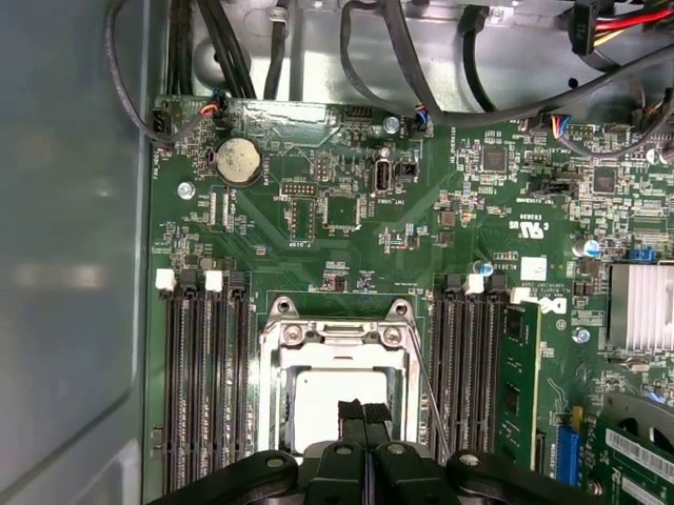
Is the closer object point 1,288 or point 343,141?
point 1,288

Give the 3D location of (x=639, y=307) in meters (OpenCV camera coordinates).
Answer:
(0.147, 0.024, 0.200)

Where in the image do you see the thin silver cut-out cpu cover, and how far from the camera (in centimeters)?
(338, 340), 19.2 centimeters

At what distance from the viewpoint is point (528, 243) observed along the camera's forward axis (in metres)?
0.205

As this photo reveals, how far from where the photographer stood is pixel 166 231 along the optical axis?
191 mm

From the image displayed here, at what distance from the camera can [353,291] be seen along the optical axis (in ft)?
0.651

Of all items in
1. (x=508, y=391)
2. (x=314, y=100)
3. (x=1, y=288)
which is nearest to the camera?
(x=1, y=288)

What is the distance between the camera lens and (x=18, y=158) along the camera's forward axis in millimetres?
106

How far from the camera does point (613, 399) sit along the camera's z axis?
0.181 m

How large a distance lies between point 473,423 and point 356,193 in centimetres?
12.5

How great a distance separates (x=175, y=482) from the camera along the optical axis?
0.626 feet

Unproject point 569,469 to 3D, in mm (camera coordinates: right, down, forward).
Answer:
(113, 103, 200)

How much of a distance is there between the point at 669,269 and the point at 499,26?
5.91 inches

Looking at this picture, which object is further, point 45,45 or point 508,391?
point 508,391

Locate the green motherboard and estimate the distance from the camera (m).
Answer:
(421, 227), 0.201 m

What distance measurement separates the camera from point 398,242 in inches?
7.87

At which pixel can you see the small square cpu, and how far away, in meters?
(322,405), 0.190 meters

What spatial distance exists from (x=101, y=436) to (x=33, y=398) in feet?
0.160

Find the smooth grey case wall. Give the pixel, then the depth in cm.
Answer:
[75,263], 13.5 cm

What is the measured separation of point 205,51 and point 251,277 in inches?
4.56

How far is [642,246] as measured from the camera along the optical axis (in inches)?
8.25
